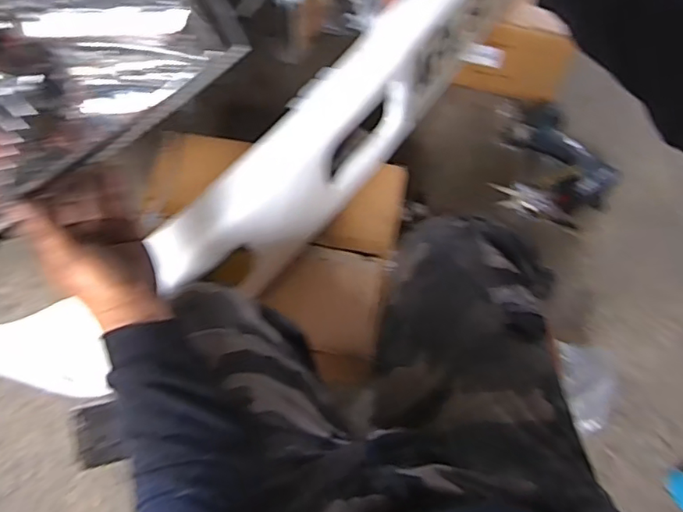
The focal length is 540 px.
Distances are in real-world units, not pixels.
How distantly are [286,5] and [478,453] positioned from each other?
0.56 meters

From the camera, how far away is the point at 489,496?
495 millimetres

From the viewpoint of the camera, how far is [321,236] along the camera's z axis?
2.859ft

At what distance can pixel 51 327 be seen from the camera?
0.70 metres

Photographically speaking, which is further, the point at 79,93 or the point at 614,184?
the point at 614,184

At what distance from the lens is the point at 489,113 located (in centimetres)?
119.6

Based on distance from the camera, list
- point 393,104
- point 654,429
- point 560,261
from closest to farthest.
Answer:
1. point 393,104
2. point 654,429
3. point 560,261

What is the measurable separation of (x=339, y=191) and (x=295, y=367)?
13.18 inches

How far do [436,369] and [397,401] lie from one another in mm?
60

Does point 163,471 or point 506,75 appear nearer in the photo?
point 163,471

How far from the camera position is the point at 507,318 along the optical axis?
56.1 cm

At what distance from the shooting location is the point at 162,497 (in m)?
0.42

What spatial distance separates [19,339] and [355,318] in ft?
1.46

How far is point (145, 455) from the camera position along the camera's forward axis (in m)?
0.43

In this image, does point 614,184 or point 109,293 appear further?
point 614,184

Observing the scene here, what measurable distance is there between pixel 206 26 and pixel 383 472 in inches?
17.20

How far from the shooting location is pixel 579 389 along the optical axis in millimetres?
925

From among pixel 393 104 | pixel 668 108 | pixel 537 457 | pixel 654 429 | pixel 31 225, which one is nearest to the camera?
pixel 668 108

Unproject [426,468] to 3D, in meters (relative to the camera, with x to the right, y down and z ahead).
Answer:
(0.083, 0.206, 0.526)

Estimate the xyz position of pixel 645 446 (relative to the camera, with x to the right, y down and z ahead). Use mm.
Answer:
(518, 323, 918)

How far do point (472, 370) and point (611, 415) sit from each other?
0.55m

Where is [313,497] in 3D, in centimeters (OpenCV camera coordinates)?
(-2.6, 22.2, 50.1)

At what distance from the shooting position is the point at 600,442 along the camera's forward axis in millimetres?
914
